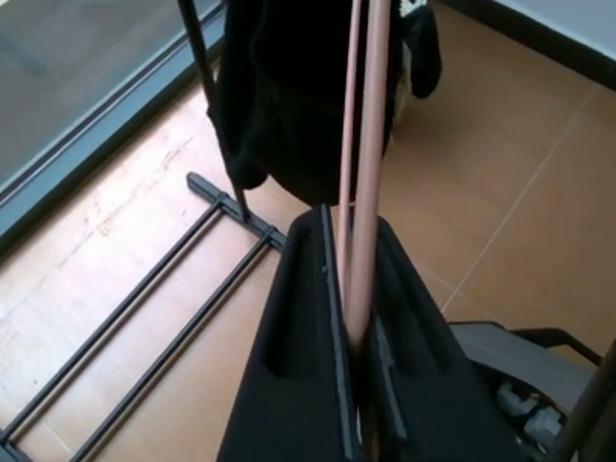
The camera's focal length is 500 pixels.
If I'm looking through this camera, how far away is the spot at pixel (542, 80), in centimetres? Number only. 153
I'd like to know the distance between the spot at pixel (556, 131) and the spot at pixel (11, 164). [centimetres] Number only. 148
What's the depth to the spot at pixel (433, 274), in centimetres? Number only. 125
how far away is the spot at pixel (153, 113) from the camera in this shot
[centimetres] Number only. 146
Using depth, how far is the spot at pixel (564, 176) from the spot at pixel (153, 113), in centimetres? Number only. 117
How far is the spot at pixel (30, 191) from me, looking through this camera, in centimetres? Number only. 129
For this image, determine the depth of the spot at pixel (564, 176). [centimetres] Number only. 138
